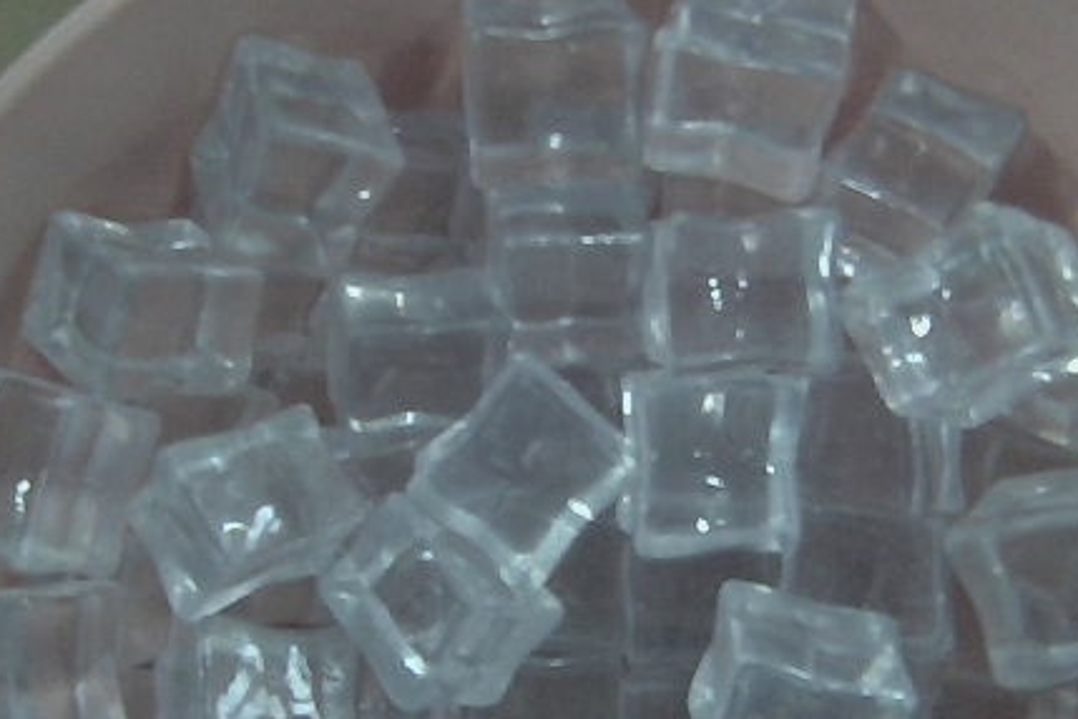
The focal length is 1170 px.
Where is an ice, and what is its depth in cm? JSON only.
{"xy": [33, 466], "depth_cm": 15.2}
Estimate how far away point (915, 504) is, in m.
0.157
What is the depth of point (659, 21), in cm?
15.8
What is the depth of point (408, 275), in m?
0.166
